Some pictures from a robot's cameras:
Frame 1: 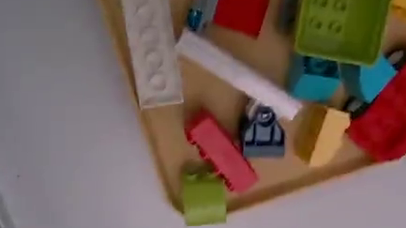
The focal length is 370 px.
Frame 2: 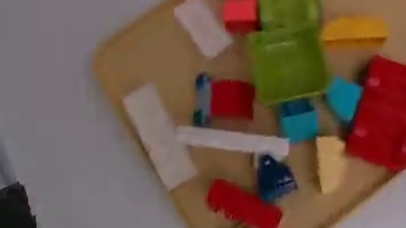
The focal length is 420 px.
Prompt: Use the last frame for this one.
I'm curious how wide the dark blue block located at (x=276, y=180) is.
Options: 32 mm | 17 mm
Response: 32 mm

